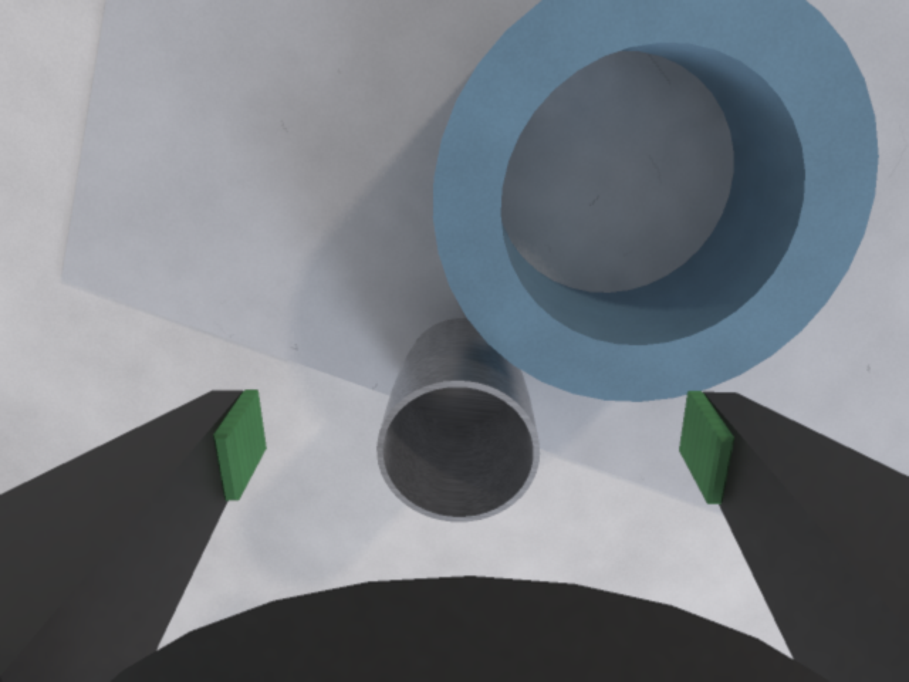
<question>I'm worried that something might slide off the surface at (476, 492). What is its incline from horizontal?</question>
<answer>89°</answer>
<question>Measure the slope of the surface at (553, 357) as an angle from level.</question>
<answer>0°</answer>
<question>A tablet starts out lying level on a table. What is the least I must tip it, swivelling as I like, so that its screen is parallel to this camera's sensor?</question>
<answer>22°</answer>
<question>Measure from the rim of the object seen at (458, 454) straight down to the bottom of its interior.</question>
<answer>2 in</answer>
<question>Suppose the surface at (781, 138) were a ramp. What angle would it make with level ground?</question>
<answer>90°</answer>
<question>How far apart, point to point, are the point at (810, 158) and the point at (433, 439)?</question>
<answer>5 in</answer>
